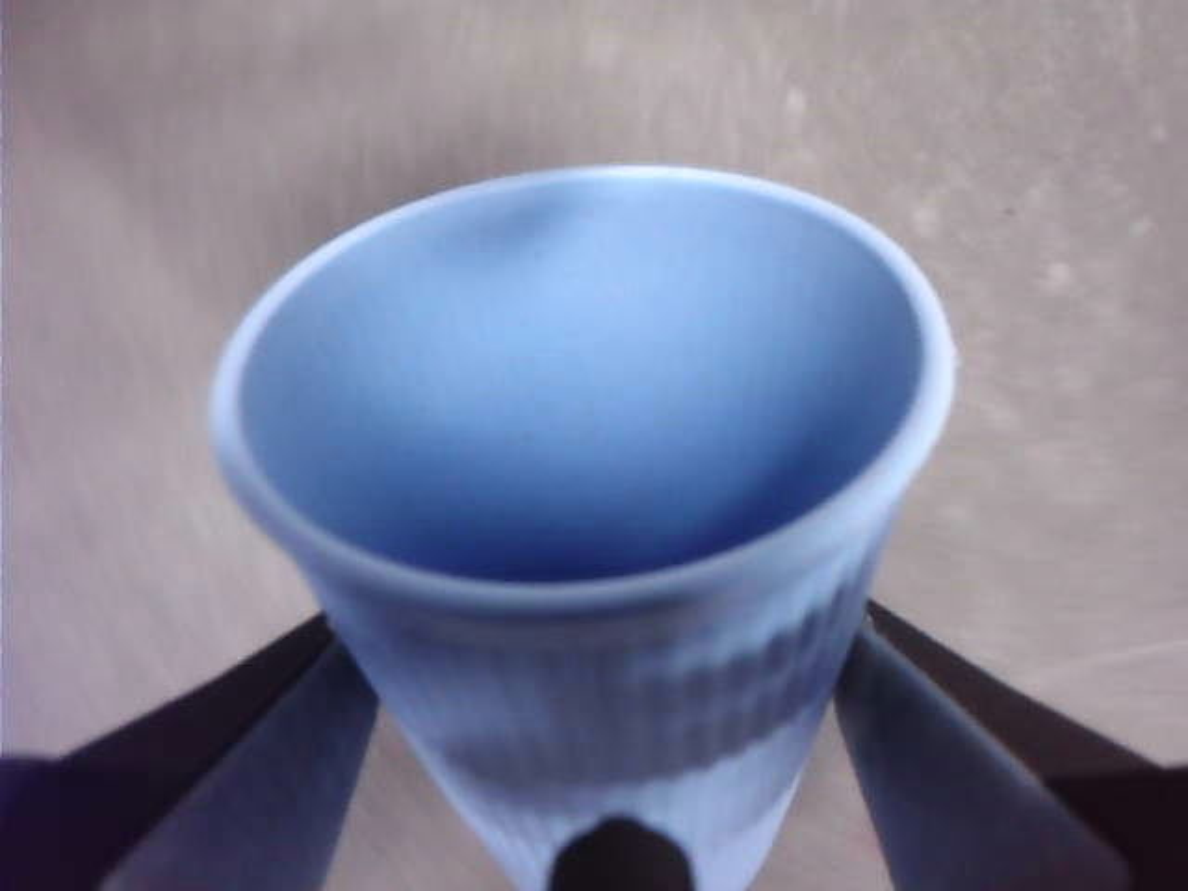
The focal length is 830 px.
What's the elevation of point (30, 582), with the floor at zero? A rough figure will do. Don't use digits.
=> Zero centimetres
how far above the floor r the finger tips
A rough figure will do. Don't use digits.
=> Ten centimetres
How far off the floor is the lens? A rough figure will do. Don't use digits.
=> Twenty-two centimetres
